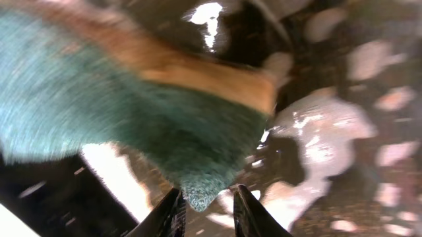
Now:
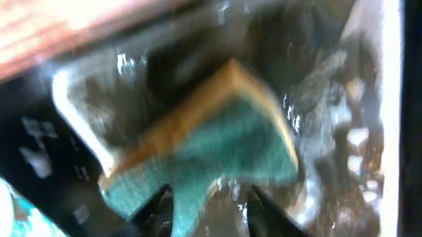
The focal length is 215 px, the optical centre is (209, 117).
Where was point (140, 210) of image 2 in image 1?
on the gripper
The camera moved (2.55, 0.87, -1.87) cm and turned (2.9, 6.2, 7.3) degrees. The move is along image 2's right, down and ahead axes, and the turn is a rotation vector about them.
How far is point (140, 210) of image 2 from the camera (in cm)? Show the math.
Same point in image 1: it moves with the camera, so can't triangulate
Depth ~ 6.8 cm
